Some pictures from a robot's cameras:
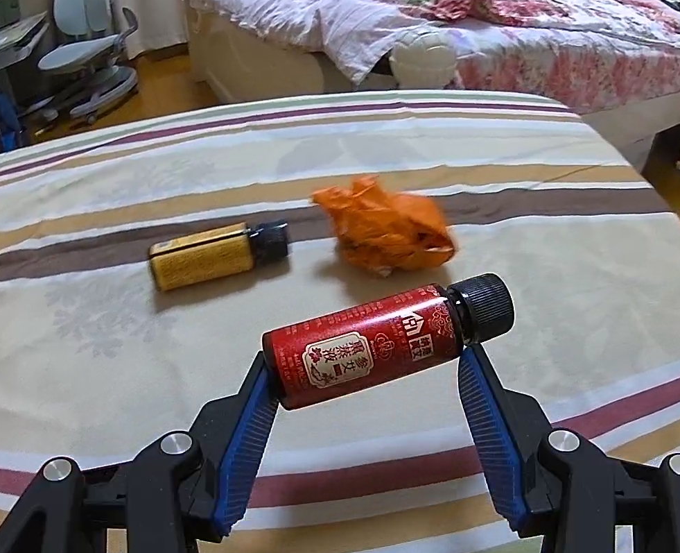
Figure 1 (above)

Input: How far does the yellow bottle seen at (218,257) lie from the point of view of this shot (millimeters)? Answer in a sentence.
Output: It's roughly 199 mm from the lens.
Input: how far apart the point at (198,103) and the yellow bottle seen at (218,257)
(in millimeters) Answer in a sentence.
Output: It comes to 1934 mm.
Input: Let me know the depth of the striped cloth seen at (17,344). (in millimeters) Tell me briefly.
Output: Approximately 181 mm.
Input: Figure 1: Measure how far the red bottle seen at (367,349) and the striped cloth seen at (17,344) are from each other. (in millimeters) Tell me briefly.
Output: Close to 199 mm.
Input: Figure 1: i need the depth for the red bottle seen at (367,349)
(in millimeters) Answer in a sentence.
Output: The red bottle seen at (367,349) sits about 108 mm away.
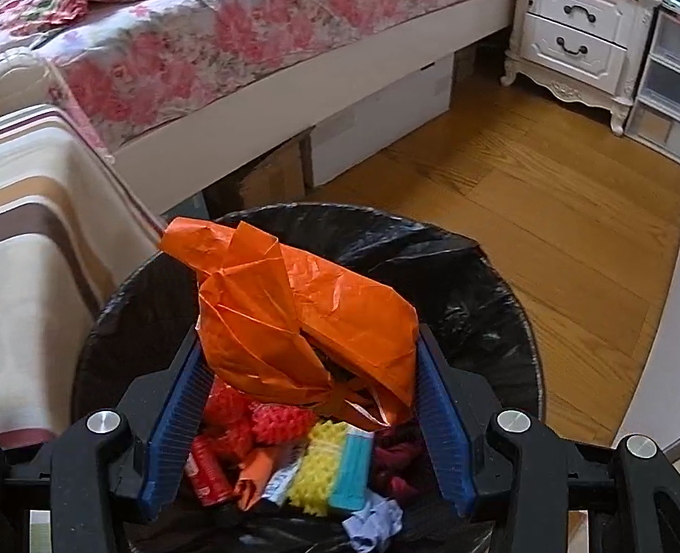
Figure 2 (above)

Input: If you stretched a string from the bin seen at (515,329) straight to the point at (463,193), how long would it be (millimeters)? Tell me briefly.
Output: Estimated: 1000 mm.
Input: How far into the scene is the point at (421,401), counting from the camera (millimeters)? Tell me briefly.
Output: Somewhere near 103 mm.
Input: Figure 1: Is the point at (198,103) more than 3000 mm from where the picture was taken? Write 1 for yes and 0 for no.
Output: 0
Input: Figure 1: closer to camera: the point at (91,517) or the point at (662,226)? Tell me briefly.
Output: Closer: the point at (91,517)
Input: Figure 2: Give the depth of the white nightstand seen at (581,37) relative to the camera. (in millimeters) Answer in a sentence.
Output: I'd say 1266 mm.
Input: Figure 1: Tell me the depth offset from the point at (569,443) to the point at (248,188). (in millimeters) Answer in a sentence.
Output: That's about 195 mm.
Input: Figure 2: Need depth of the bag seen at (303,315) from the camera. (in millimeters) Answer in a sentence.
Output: I'd say 100 mm.
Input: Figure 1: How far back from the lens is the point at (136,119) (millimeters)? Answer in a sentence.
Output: It's about 1757 mm away.
